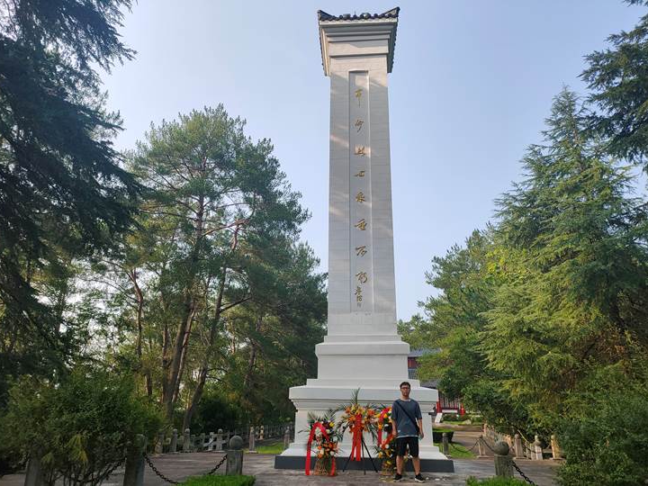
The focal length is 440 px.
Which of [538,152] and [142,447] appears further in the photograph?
[538,152]

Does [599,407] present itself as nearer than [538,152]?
Yes

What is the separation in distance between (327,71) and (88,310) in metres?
10.7

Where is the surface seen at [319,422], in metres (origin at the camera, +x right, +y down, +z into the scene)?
(-0.08, 2.84, 7.02)

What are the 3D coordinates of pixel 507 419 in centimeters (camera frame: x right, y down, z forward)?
(630, 608, 1520)

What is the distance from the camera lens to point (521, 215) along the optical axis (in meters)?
14.4

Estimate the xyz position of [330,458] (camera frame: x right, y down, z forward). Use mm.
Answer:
(105, 3355, 6906)

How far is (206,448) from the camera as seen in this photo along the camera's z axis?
1692cm

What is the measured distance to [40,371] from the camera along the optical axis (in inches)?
316

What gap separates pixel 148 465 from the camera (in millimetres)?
9249

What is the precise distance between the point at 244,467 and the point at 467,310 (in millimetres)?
15553

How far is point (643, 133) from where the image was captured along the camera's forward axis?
9.62m

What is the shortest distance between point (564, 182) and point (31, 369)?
12.9 meters

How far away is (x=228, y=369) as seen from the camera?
20.1 m

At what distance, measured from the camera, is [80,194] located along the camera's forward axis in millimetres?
8461

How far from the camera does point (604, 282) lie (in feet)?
32.2

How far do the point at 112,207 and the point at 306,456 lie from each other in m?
6.02

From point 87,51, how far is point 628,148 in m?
11.8

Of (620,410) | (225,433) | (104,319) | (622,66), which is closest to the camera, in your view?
(620,410)

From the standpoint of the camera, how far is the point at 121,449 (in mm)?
4981

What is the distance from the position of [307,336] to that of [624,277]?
12827 millimetres

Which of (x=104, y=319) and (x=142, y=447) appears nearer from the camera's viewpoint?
(x=142, y=447)

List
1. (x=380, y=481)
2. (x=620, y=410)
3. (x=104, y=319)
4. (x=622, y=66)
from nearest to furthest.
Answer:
(x=620, y=410) < (x=380, y=481) < (x=622, y=66) < (x=104, y=319)
